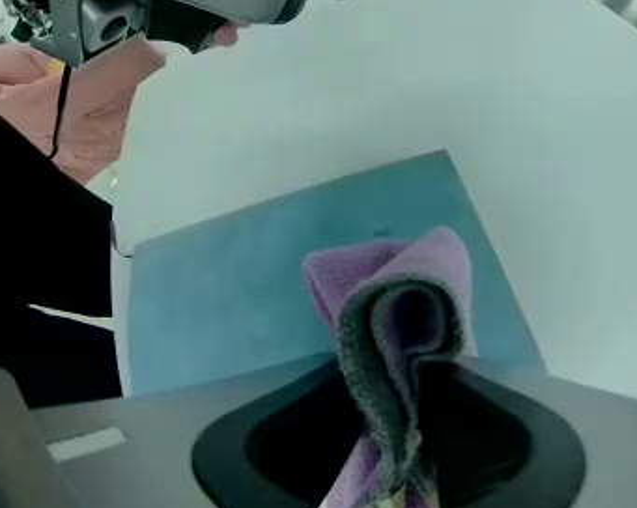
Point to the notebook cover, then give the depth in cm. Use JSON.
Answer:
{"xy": [230, 286], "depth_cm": 16.2}

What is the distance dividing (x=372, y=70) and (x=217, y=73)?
6.19 inches

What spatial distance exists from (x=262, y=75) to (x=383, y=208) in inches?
7.23

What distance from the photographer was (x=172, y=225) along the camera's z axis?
0.645 feet

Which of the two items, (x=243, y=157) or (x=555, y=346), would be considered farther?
(x=243, y=157)

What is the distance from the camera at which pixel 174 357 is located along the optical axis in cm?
15.9

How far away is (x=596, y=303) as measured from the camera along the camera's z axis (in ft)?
0.356

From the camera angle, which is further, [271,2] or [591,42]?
[591,42]

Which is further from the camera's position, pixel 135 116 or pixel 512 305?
pixel 135 116

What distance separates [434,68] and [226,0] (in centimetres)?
18.0

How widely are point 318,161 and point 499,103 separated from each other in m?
0.146

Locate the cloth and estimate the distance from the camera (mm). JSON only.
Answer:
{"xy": [385, 342], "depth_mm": 84}

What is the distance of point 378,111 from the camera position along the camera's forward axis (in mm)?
187

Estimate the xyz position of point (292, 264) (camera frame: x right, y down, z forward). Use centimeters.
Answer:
(-1.4, 0.6, 15.5)

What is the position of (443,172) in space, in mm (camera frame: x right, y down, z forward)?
(72, -47, 148)

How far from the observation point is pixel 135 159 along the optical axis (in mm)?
235

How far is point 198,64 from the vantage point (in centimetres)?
26.7

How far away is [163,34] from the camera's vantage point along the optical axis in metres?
0.137

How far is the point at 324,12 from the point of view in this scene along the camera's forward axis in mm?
254
